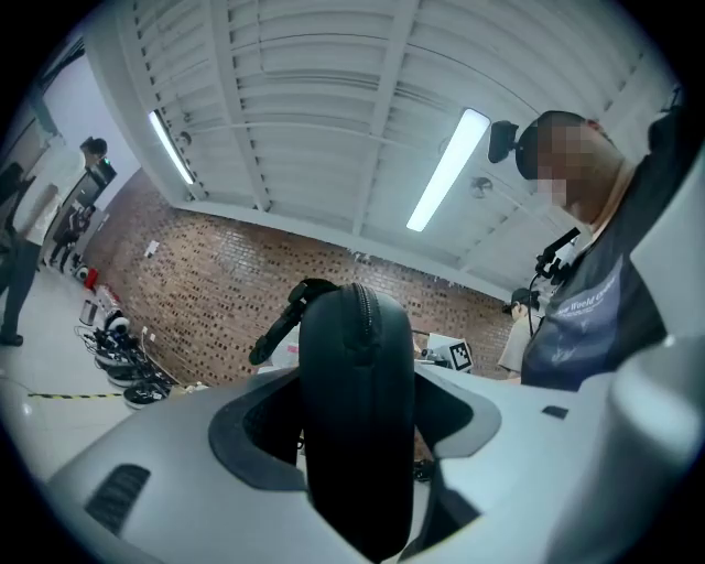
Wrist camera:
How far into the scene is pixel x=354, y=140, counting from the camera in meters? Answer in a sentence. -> That's 1.31 m.
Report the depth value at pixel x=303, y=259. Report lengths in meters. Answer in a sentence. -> Its depth is about 2.06 m.
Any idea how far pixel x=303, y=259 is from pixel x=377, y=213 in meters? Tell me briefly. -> Straight line: 1.15 m.
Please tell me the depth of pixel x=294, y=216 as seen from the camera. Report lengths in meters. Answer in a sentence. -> That's 2.31 m.
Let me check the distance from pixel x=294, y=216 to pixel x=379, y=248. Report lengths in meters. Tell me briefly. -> Best guess: 1.36 m.
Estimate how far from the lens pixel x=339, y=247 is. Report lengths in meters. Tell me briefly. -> 2.20 m from the camera.
